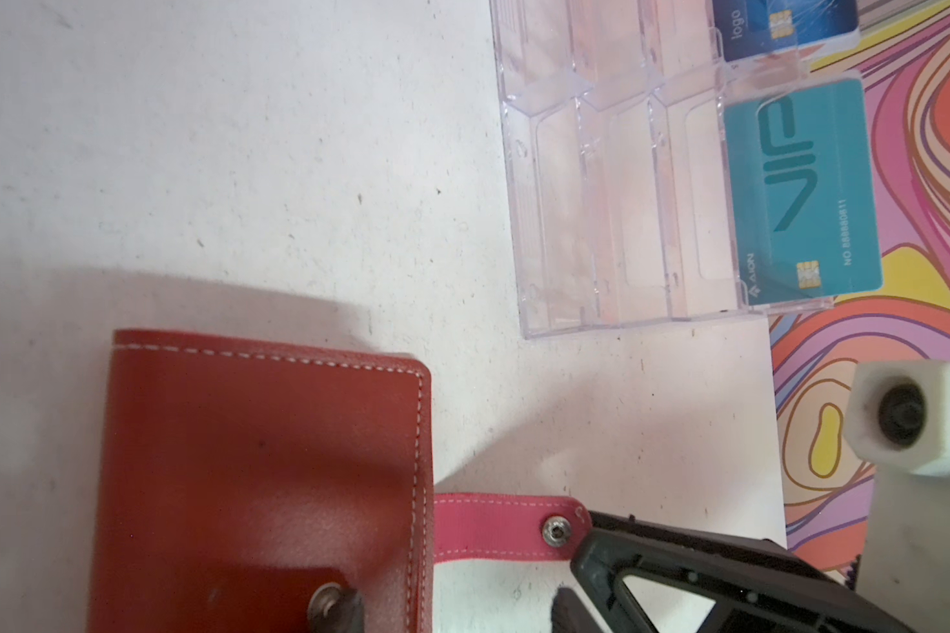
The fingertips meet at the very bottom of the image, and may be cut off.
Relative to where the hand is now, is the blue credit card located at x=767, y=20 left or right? right
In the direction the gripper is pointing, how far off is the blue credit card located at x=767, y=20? 17.6 centimeters
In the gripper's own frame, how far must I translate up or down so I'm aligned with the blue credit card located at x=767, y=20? 13.2 centimeters up
